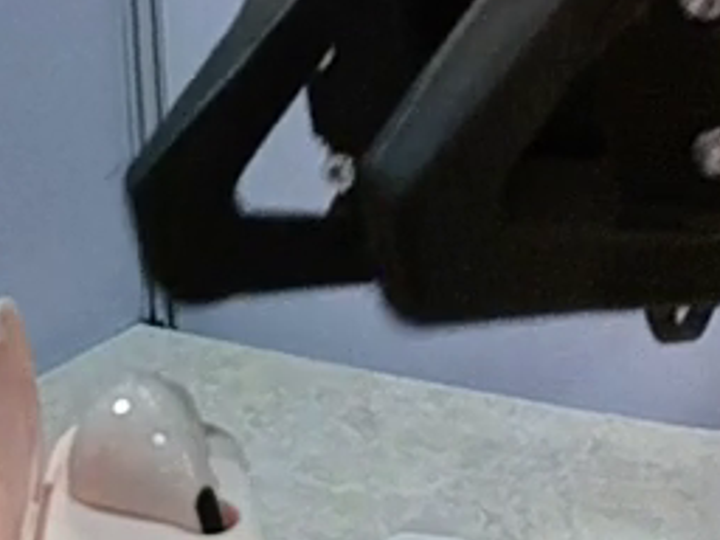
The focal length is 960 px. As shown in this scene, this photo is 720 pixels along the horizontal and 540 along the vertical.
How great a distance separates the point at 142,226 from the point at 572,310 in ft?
0.166

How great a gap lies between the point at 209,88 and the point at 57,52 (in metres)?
0.822

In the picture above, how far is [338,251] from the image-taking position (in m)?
0.124

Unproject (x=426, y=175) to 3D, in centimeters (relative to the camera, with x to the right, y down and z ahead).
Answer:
(0.6, -0.8, 8.5)

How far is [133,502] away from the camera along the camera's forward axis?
8.5 cm

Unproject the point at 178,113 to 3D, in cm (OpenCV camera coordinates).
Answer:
(-2.0, -1.7, 10.3)

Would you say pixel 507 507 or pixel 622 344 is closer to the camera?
pixel 507 507

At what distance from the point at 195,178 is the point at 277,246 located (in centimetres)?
1.6

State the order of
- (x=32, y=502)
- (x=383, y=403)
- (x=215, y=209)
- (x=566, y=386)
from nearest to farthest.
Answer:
1. (x=32, y=502)
2. (x=215, y=209)
3. (x=383, y=403)
4. (x=566, y=386)

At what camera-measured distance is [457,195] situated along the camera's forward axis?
3.49 inches

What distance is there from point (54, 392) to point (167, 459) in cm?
79.5

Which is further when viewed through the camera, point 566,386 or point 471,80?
point 566,386

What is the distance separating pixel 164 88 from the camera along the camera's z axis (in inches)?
38.94

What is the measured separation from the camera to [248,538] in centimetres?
8.4

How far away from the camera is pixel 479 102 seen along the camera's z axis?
0.293 feet

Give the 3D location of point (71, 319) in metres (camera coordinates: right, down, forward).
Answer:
(-0.286, 0.051, 0.925)

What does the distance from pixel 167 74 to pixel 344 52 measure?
87.7 cm

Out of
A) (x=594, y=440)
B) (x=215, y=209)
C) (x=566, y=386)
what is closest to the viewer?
(x=215, y=209)

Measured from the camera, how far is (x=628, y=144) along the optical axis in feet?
0.416

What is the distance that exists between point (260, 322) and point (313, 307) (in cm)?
6.7

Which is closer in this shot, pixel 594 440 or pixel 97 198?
pixel 594 440

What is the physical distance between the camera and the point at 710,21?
119mm

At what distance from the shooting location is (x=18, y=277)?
2.781 feet
